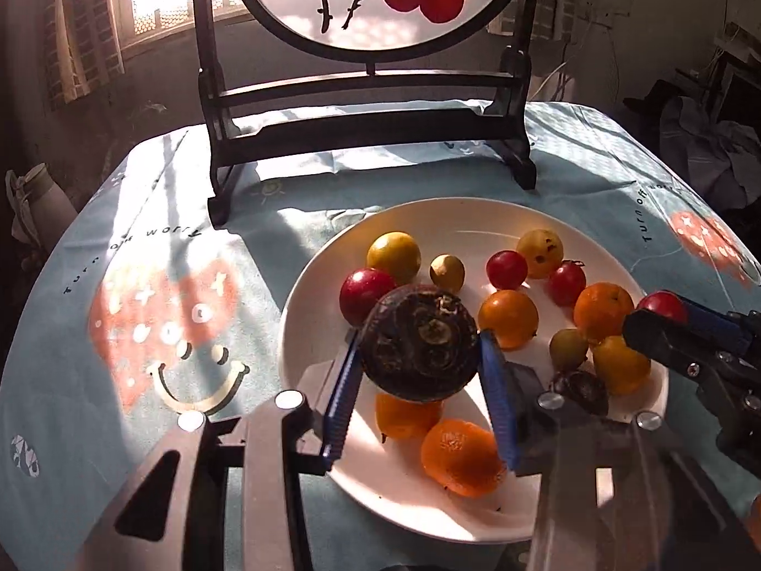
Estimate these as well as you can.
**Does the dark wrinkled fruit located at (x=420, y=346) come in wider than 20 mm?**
Yes.

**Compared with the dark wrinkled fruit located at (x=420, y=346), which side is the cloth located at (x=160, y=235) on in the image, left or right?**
left

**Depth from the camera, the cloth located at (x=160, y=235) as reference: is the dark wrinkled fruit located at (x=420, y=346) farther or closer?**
closer

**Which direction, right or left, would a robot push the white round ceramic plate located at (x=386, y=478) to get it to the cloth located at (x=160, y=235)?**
left

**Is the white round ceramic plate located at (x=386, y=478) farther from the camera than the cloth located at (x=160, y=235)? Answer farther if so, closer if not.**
closer

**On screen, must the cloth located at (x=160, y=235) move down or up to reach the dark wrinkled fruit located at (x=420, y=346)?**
down

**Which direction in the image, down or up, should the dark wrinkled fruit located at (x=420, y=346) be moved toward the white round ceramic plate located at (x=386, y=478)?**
down

